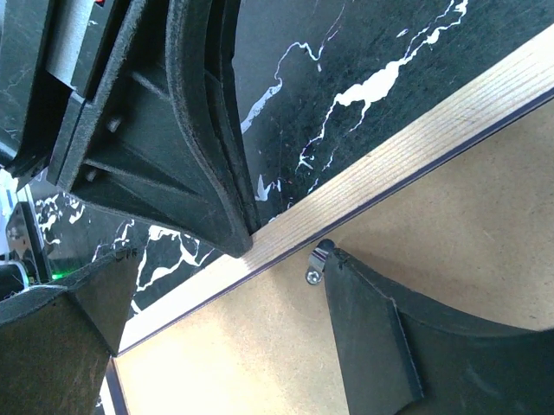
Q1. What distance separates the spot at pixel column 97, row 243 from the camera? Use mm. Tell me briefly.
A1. Looks like 301 millimeters.

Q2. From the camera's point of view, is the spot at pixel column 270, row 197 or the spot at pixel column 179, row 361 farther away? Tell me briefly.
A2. That's the spot at pixel column 179, row 361.

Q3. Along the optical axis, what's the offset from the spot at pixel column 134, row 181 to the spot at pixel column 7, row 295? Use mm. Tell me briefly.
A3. By about 207 millimeters.

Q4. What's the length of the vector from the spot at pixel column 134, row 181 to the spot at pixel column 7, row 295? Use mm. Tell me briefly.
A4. roughly 315 millimeters

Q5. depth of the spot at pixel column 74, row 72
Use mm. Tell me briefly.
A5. It's roughly 97 millimeters from the lens.

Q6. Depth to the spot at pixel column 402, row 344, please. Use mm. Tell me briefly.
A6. Around 78 millimeters.

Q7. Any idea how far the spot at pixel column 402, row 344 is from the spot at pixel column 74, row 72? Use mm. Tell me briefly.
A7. Roughly 105 millimeters.

